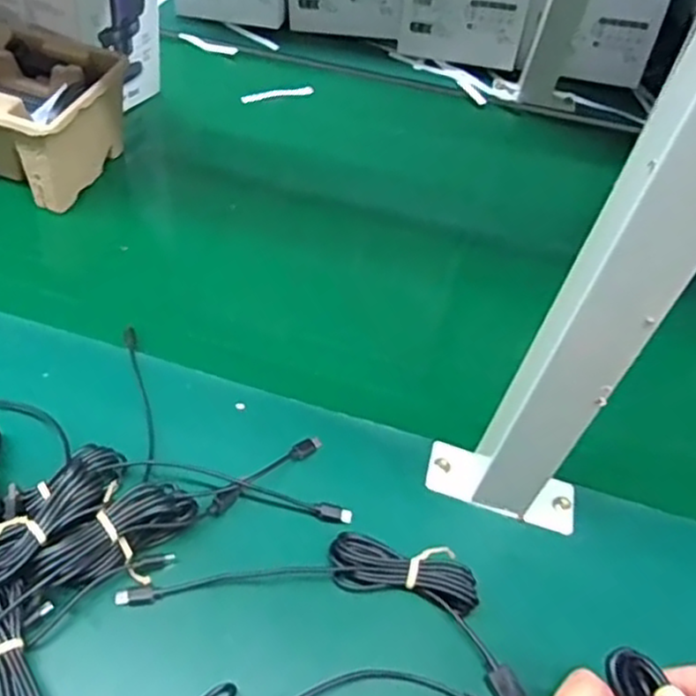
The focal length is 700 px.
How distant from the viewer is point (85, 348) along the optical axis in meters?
0.539

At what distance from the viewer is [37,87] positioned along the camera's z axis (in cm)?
63.8

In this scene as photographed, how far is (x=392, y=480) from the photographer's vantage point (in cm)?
51.8

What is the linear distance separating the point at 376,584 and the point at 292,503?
0.073 meters

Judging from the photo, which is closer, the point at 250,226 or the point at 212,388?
the point at 212,388

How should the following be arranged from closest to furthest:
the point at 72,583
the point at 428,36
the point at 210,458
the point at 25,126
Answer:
the point at 72,583 < the point at 210,458 < the point at 25,126 < the point at 428,36

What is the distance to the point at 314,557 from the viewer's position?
47.3 cm

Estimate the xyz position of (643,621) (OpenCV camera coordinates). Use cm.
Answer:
(18.6, 17.3, 50.0)

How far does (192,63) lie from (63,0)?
0.808 feet

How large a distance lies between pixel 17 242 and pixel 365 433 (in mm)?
405

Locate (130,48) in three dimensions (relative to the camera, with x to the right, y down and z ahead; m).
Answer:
(-0.236, -0.324, 0.710)

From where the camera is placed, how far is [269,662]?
43.1 cm

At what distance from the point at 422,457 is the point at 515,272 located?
0.807 ft

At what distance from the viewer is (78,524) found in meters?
0.427

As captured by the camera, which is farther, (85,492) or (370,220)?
(370,220)

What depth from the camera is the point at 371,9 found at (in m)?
0.866

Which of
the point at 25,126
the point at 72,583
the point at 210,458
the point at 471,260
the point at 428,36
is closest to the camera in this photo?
the point at 72,583

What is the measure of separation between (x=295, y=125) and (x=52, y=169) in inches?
11.60

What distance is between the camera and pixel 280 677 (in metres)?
0.427

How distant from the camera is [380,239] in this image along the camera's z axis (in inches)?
28.69

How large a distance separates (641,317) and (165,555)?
1.022ft

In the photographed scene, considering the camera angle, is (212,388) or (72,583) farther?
(212,388)

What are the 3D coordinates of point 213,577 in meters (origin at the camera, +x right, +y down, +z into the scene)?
(-0.087, 0.144, 0.455)
